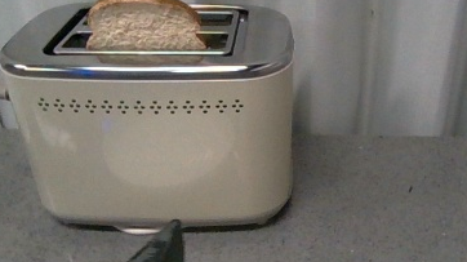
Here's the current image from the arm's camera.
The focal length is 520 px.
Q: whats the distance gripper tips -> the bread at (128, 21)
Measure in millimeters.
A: 370 mm.
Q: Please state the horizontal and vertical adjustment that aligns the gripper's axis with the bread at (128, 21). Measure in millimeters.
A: 141 mm left and 74 mm down.
